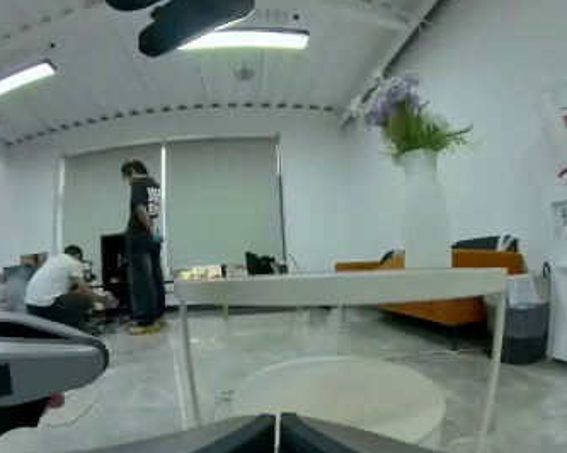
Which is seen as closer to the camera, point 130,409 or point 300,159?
point 130,409

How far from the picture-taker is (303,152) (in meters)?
3.84

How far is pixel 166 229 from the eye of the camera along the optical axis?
3548mm

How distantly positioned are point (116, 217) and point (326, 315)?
3244 mm

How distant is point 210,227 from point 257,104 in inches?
75.58

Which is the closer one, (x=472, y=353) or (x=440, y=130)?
(x=440, y=130)

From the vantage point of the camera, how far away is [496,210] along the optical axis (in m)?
1.51

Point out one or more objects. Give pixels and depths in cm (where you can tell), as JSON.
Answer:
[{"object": "low round white table", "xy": [337, 395]}, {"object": "long white table", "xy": [334, 281], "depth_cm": 21.7}]

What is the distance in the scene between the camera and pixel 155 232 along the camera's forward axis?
2185mm

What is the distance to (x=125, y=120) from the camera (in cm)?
357.1

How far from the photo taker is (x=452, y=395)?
68.2 centimetres

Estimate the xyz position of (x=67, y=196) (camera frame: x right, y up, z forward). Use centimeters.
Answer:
(-333.0, 63.6, 339.9)

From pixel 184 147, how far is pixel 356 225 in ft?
9.04

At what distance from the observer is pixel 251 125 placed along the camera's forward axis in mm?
3797

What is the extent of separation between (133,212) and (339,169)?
111.70 inches

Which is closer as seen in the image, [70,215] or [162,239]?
[162,239]

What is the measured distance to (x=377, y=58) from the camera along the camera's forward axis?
279.0 centimetres

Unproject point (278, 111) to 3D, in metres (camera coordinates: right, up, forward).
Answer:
(-0.074, 1.731, 3.871)
